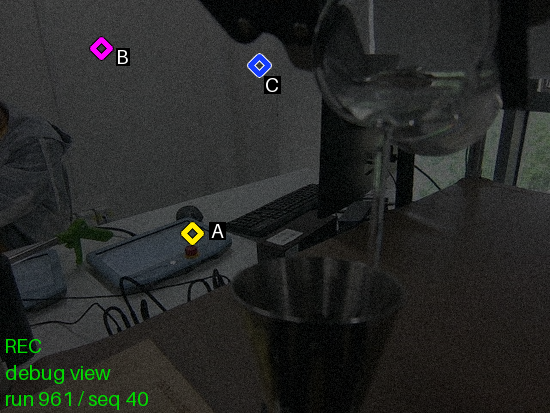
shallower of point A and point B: Point A.
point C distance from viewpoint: 88.1 inches.
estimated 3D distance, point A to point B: 66.5 inches.
